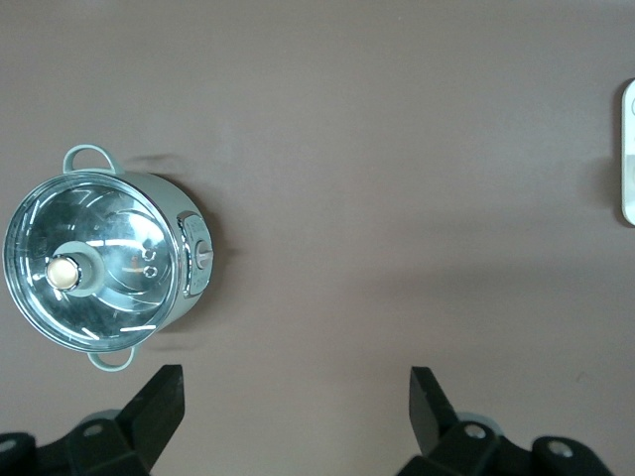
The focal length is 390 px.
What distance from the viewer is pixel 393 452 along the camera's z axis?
65.3 centimetres

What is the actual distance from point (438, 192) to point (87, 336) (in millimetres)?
553

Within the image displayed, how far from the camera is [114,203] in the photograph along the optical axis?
542 mm

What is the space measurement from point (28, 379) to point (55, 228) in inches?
13.64

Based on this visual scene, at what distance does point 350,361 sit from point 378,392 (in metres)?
0.071

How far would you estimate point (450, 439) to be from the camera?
0.103 metres

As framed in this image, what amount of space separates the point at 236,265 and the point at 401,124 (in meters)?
0.342

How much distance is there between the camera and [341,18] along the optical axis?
1.873 feet

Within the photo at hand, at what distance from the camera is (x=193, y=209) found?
576 mm

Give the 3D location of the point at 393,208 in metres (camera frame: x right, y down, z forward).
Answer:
(0.113, -0.052, 0.601)

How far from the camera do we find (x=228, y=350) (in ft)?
2.128

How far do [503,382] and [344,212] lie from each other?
381mm

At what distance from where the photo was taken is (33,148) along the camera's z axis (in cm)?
62.5

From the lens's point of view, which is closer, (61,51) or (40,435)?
(61,51)

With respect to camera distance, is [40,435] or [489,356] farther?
[40,435]

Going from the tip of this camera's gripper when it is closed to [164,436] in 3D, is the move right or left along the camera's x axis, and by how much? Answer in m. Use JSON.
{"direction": "left", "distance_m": 0.044}

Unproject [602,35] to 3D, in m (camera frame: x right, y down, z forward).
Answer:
(0.407, -0.299, 0.551)

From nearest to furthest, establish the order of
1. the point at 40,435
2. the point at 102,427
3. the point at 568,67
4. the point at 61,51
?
the point at 102,427 < the point at 568,67 < the point at 61,51 < the point at 40,435

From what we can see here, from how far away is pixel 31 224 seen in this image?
500 millimetres

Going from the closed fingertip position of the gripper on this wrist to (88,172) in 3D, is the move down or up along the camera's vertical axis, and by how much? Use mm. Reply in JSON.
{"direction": "up", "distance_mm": 152}

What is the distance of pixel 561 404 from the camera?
0.623 metres

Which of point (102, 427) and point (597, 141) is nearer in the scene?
point (102, 427)

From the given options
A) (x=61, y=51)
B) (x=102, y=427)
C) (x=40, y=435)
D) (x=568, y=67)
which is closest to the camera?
(x=102, y=427)

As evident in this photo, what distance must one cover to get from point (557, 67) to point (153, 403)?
0.669 metres

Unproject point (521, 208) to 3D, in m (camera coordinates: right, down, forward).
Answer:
(0.309, -0.052, 0.589)

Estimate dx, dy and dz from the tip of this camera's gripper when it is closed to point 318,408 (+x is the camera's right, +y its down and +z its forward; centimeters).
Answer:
(0.8, 22.0, 48.7)

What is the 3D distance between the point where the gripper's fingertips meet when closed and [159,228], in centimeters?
43.6
